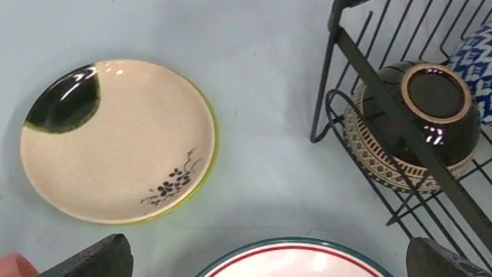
- If the pink mug gets towed away from the middle of the image, which side goes last, left or right?
- Right.
- If this photo were printed as a transparency, would the pink mug appear on the left or right when viewed face-down?
- Right.
